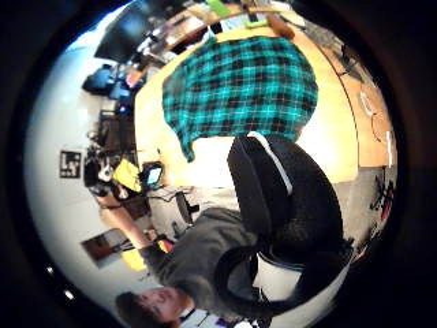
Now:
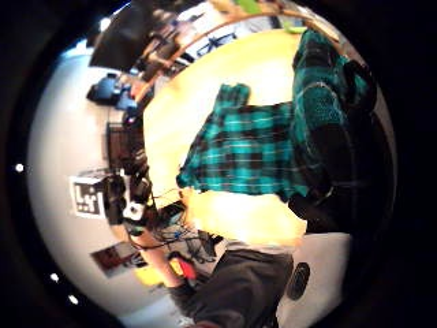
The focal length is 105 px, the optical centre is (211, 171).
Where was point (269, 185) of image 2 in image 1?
[217, 129]
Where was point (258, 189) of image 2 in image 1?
[211, 133]
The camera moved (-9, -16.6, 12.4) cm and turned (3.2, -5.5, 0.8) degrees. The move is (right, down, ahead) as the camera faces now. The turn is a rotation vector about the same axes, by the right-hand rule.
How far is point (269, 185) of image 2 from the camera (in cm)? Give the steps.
In image 1: (217, 129)
Lens distortion: too large to triangulate
Estimated depth ≈ 24.4 cm
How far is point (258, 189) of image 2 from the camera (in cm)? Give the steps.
In image 1: (211, 133)
Lens distortion: small
Corrected for the turn = (211, 133) rotated by (-3.2, 5.5, -0.8) degrees = (221, 139)
Disparity in y = 139 − 189 = -50 px
Pixels from centre = 139 − 171 = -32 px
Depth = (focal length × move down − pixels from centre × move ahead) / disparity = (105 × (-16.6) − (-32) × 12.4) / (-50) = (-1743 − (-396.8)) / (-50) = -1346.2 / (-50) = 26.9 cm
